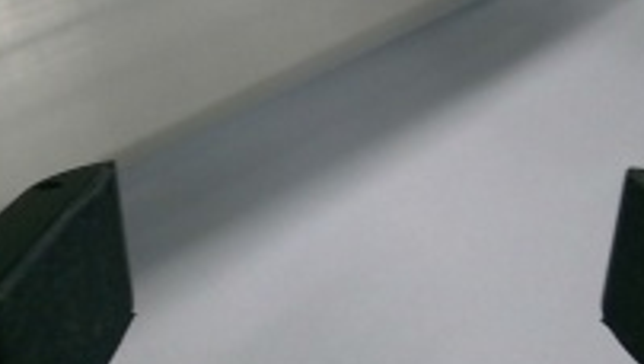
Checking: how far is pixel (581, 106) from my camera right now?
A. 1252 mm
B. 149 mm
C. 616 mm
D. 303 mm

D. 303 mm

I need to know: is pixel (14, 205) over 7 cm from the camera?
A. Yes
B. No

A. Yes

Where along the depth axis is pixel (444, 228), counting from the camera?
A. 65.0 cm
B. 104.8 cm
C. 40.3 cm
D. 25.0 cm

D. 25.0 cm

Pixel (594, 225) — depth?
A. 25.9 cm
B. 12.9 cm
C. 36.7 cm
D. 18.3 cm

A. 25.9 cm

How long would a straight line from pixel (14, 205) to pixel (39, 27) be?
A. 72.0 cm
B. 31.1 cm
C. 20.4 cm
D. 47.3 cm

C. 20.4 cm

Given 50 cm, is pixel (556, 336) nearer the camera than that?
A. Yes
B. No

A. Yes

